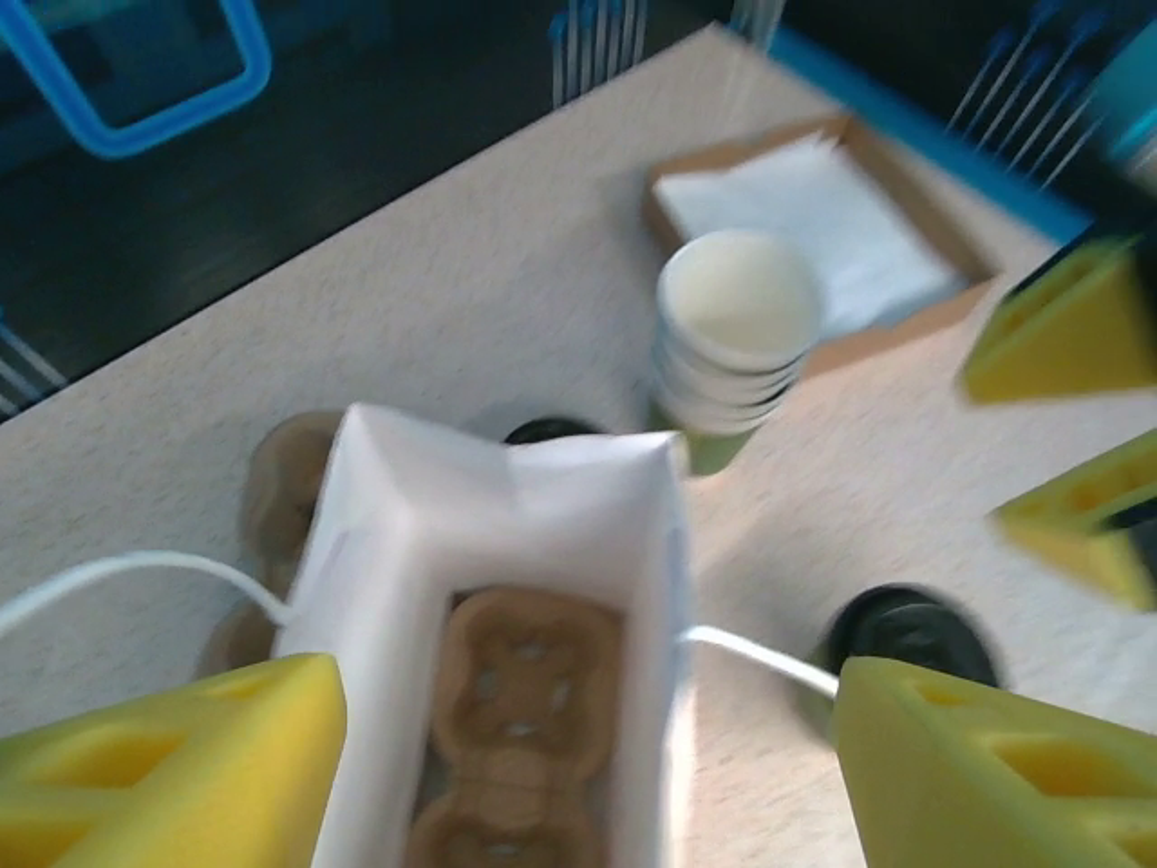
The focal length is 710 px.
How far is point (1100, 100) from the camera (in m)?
0.605
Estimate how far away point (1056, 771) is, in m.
0.069
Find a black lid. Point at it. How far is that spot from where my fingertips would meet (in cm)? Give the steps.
Where the fingertips would meet: pixel (587, 691), depth ~ 9.3 cm
Black lid: pixel (897, 622), depth ~ 35.0 cm
Forward = object depth - fingertip depth = 35.0 - 9.3 = 25.7 cm
Right of the fingertips ~ 15.8 cm
Down from the fingertips ~ 6.1 cm
Total distance = sqrt(forward**2 + right**2 + down**2) = sqrt(25.7**2 + 15.8**2 + 6.1**2) = 30.8 cm
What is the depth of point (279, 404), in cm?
53.1
